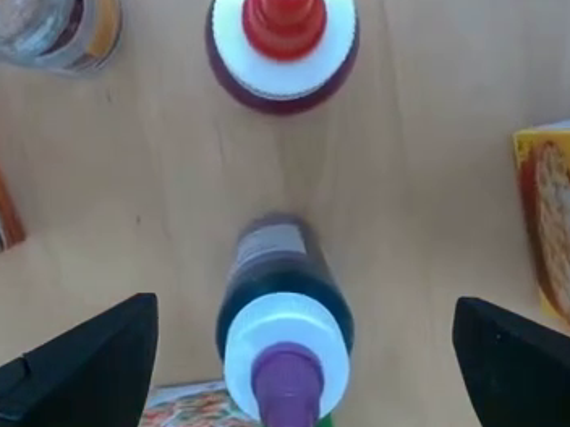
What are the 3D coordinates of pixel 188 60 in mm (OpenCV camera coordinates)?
(-36, -56, 191)

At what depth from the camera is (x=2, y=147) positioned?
7.68 inches

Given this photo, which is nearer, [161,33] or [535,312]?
[161,33]

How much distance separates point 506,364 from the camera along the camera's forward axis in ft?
0.29

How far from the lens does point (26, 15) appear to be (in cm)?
13.4

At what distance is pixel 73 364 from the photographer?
71 millimetres

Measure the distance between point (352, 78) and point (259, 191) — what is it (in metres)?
0.05

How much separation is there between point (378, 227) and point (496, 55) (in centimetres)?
7.5

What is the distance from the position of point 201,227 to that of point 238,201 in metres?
0.02

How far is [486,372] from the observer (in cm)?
9.5

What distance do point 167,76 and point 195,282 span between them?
0.08 meters

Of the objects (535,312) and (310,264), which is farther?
(535,312)

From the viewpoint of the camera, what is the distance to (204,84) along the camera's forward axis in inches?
7.60

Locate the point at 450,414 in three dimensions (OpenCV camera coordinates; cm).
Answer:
(6.9, 8.4, 21.9)

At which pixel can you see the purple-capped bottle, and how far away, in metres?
[284,335], 0.109 metres

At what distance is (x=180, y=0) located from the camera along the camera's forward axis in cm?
18.7

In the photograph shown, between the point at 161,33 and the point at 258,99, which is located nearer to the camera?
the point at 258,99

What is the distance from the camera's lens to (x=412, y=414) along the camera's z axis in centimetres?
21.8
